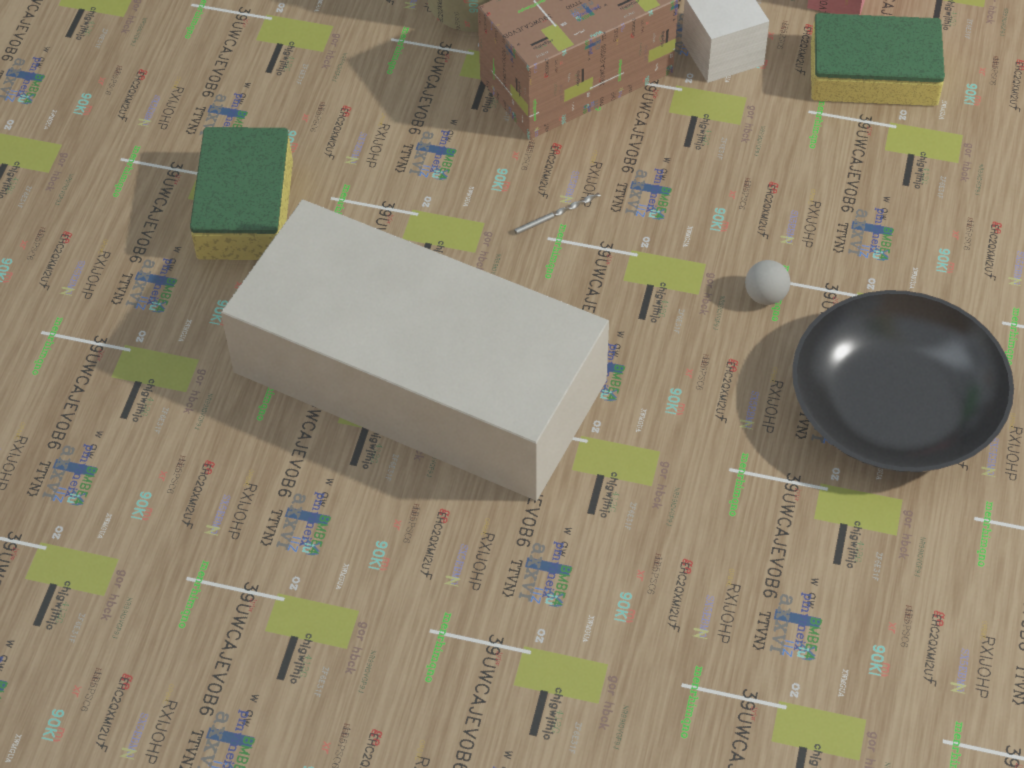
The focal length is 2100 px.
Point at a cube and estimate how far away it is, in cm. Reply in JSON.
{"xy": [724, 36], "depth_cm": 148.5}
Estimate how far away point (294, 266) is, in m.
1.343
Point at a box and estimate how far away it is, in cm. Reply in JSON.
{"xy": [418, 347], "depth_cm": 130.6}
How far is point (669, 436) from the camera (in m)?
1.348
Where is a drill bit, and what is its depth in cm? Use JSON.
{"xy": [554, 214], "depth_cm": 144.7}
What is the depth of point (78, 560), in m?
1.301
